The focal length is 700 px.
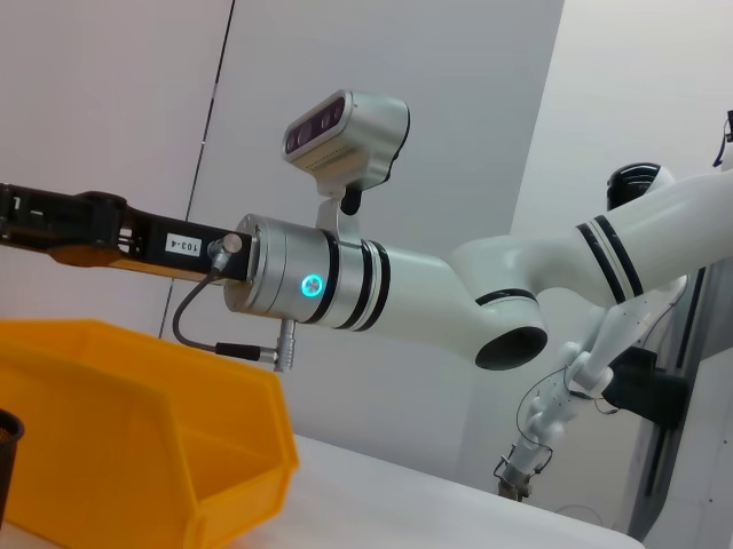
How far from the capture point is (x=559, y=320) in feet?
7.542

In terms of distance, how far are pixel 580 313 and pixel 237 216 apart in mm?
1659

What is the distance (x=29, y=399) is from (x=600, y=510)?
2.054 m

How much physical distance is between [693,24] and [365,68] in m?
1.788

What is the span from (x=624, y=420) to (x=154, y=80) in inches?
72.36

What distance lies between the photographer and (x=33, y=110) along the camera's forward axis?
58.8 cm

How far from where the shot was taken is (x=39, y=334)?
544mm

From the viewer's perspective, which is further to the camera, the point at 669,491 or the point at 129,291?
the point at 669,491

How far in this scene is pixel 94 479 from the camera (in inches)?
17.10

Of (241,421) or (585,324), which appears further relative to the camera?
(585,324)

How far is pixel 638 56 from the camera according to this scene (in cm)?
223.9

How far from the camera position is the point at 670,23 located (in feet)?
7.286

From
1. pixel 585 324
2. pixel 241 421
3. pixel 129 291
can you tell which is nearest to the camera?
pixel 241 421

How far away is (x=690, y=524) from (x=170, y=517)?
71.71 inches

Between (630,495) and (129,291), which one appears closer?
(129,291)

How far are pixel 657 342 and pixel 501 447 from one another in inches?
25.17

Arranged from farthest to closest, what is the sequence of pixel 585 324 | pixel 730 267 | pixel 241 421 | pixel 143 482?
pixel 585 324 > pixel 730 267 > pixel 241 421 > pixel 143 482

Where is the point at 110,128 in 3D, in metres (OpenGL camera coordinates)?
(-0.247, 0.148, -0.700)

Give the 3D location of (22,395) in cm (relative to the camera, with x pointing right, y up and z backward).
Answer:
(-21.6, -7.6, -45.3)

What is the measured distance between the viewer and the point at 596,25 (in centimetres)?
225.8

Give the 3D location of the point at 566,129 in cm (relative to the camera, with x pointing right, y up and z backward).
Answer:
(67.4, 48.2, -228.6)

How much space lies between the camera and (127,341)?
22.75 inches

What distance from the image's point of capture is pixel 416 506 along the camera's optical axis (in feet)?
2.229
